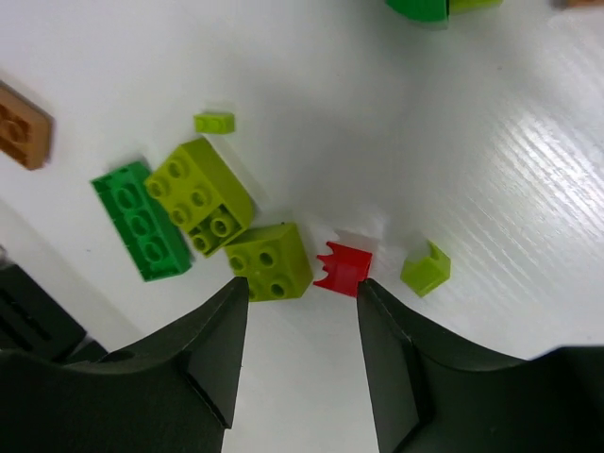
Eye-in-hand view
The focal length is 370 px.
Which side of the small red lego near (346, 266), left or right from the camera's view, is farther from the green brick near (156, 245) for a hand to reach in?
right

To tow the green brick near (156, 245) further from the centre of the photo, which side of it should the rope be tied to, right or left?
left

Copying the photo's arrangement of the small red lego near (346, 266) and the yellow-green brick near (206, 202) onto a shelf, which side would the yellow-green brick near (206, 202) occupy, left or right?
left

